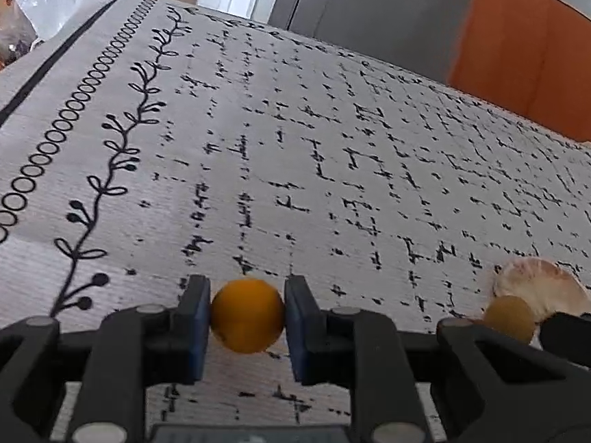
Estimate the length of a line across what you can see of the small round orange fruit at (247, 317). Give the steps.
Actual size ≈ 2.0 cm
Endpoints: (247, 277), (247, 353)
Size in pixels = 353 - 277 = 76 px
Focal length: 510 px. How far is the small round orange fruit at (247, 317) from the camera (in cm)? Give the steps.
Distance = focal length × actual size / size in pixels = 510 × 2.0 / 76 = 13.4 cm
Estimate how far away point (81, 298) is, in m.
0.168
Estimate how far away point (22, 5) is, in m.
1.392
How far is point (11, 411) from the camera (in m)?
0.061
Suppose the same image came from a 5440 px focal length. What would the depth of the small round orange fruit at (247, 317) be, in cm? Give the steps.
Distance = focal length × actual size / size in pixels = 5440 × 2.0 / 76 = 143.2 cm
